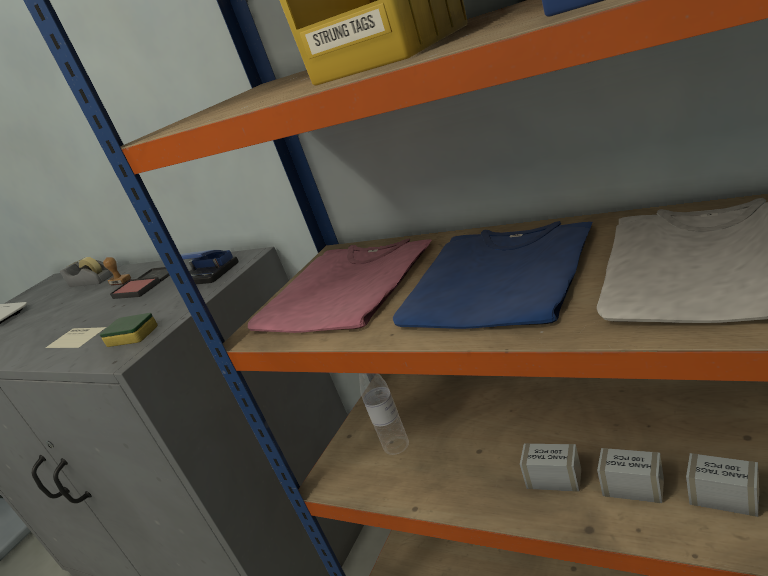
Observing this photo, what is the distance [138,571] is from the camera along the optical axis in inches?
61.78

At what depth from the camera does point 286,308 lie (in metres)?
1.061

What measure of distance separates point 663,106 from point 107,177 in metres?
1.342

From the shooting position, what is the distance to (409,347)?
2.756ft

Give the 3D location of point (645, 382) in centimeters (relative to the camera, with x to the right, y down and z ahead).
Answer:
(52.6, 19.0, 116.4)

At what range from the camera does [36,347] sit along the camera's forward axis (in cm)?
131.5

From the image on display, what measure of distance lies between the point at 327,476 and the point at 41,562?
4.693 ft

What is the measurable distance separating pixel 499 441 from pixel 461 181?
51.8 cm

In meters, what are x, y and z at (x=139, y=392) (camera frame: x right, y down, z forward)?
(-0.454, 0.194, 1.075)

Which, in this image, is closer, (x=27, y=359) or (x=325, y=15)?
(x=325, y=15)

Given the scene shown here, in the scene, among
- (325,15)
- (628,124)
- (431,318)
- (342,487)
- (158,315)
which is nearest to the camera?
(325,15)

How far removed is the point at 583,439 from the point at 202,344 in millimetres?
781

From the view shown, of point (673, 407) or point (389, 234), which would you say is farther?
point (389, 234)

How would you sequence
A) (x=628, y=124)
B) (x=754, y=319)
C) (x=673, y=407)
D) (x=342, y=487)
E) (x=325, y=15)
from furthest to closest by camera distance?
(x=342, y=487), (x=673, y=407), (x=628, y=124), (x=325, y=15), (x=754, y=319)

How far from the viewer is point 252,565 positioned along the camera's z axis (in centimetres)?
129.5

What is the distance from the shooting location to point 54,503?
1.565 metres

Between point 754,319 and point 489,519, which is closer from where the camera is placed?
point 754,319

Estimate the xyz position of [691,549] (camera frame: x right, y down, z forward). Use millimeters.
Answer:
(445, 379, 838)

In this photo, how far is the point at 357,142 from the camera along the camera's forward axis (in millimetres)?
1175

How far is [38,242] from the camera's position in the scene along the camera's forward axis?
1.853m

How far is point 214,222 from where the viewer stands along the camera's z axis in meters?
1.469

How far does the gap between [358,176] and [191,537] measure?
0.883 metres

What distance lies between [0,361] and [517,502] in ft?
3.799
